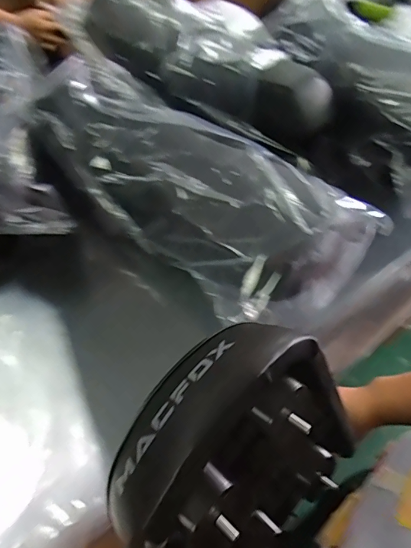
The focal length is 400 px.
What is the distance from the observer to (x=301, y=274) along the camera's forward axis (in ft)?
1.536

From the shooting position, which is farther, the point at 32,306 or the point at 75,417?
the point at 32,306

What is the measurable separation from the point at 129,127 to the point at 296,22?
43.3 centimetres

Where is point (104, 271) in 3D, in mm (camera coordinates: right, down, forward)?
(-194, -4, 767)

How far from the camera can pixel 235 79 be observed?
0.656 meters

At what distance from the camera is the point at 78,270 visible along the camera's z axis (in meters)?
0.757

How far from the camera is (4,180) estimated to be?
0.538m

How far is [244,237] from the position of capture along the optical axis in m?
0.487

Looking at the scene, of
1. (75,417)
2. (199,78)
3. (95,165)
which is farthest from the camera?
(199,78)

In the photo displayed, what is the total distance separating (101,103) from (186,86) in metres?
0.167

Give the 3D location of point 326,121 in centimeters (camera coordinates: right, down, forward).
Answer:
(21.0, -26.5, 69.3)

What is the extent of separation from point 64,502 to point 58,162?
0.502m

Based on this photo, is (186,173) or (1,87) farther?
(1,87)

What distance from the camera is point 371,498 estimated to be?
0.810ft

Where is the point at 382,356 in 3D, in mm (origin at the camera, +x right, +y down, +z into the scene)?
(674, 313, 1514)

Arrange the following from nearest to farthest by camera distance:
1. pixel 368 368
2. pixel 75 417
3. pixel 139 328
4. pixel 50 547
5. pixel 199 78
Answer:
1. pixel 50 547
2. pixel 75 417
3. pixel 199 78
4. pixel 139 328
5. pixel 368 368

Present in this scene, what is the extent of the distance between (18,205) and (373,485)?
520mm

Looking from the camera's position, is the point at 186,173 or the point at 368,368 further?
the point at 368,368

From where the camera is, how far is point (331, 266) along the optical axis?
1.568 ft

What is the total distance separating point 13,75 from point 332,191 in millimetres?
599

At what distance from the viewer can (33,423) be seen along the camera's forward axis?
53.4 cm

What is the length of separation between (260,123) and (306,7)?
243 mm

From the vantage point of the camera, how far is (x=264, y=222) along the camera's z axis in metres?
0.481
